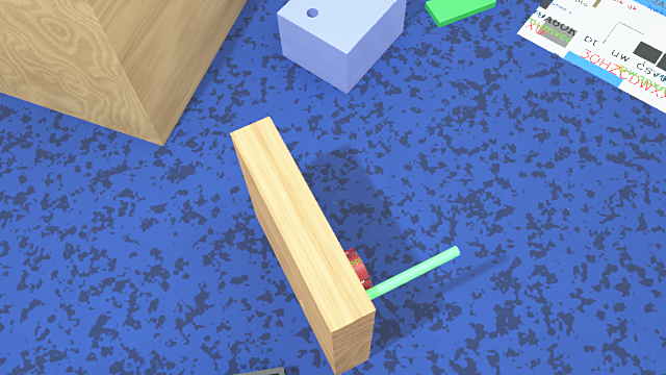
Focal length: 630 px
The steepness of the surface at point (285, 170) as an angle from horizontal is 0 deg.
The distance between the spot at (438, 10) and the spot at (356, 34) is 123mm.
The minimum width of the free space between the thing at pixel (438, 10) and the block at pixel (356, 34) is 35mm.
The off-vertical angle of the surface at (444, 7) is 90 deg.
